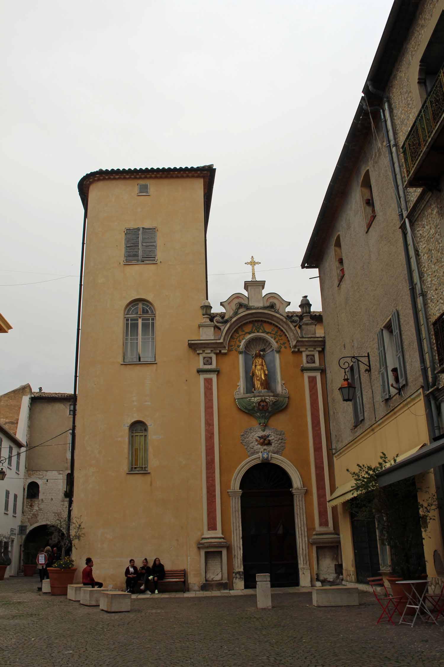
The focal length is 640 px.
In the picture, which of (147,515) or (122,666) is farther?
(147,515)

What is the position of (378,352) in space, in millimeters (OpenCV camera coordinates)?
(3607, 427, 14836)

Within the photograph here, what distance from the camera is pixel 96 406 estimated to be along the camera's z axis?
21266 mm

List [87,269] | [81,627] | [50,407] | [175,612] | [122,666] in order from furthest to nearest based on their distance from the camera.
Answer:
1. [50,407]
2. [87,269]
3. [175,612]
4. [81,627]
5. [122,666]

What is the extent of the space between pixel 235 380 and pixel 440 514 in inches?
437

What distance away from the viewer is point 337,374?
19.7 m

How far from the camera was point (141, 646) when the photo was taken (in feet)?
31.3

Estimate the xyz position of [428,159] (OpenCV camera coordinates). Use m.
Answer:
(3.41, -2.87, 10.64)

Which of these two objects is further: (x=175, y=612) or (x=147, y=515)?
(x=147, y=515)

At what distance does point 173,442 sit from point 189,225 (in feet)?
26.5

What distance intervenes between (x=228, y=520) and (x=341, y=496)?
167 inches

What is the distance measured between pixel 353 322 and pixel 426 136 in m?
7.22

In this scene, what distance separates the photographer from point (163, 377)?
21594mm

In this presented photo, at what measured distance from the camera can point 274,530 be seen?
2033cm

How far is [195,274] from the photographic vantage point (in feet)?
75.6

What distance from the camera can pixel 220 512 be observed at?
65.9 feet

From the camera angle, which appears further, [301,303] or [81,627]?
[301,303]

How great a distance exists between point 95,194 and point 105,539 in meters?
12.5

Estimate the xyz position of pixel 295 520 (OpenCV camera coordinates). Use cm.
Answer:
(231, 586, 2025)

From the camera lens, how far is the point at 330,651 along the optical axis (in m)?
8.67

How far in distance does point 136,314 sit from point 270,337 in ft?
15.6

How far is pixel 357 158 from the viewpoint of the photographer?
16.2 meters

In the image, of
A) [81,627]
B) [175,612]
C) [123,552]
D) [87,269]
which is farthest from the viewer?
[87,269]
